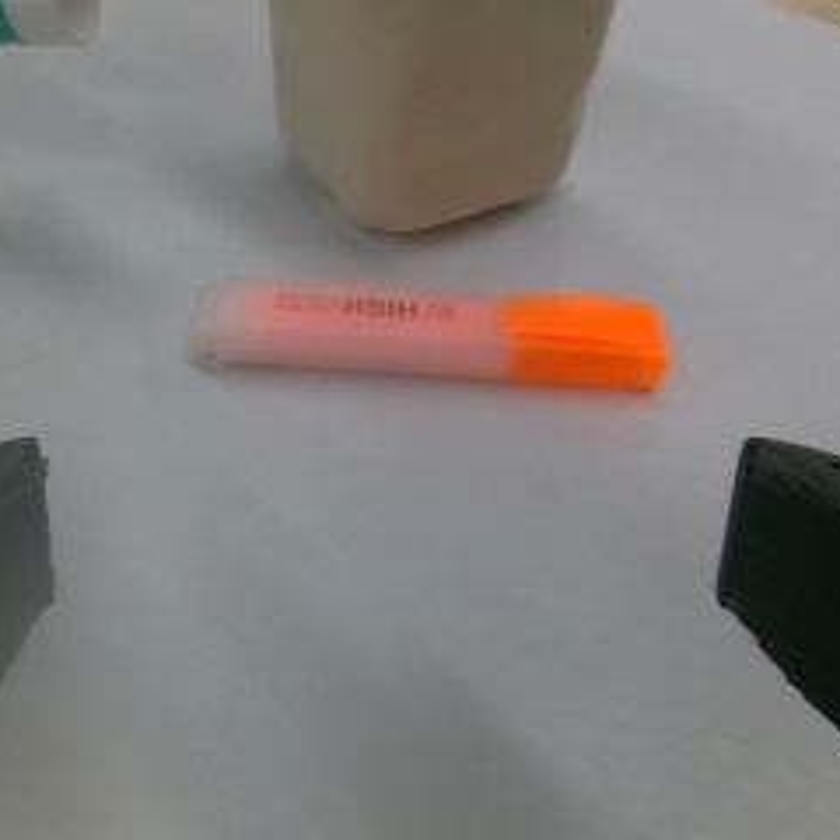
Operator: Could you tell me how long the highlighter is in the real world? Measure in cm. Number only.
Robot: 11.9
Operator: depth from camera for the highlighter
Measure in cm. Number only.
Robot: 19.0
